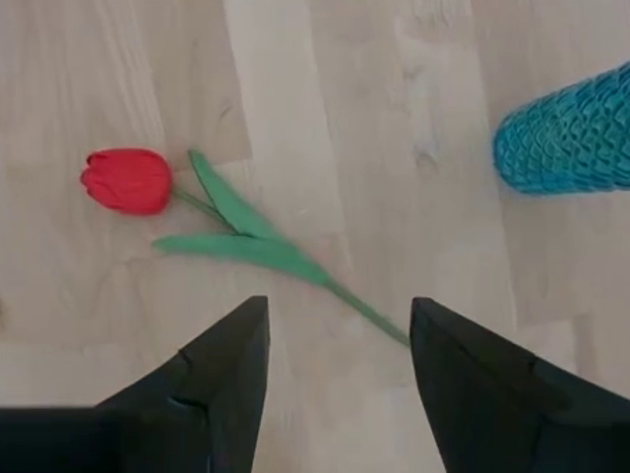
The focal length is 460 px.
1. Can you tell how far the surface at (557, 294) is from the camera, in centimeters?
About 29 centimeters.
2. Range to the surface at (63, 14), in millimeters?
249 millimeters, roughly.
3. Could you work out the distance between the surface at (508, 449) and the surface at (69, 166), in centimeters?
roughly 26 centimeters
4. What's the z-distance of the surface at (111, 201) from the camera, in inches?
The camera is 9 inches from the surface at (111, 201).
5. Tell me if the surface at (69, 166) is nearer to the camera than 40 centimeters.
yes
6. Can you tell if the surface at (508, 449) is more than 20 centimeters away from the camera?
no
